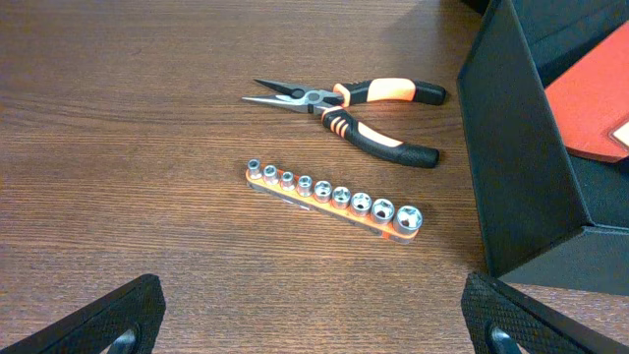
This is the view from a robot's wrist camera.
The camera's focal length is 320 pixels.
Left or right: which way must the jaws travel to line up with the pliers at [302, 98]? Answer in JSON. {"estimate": "left"}
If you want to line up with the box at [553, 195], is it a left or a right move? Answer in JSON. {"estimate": "right"}
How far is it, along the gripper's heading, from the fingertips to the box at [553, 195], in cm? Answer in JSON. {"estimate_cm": 5.2}
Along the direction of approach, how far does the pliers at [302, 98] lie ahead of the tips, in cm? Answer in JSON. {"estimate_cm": 19.3}
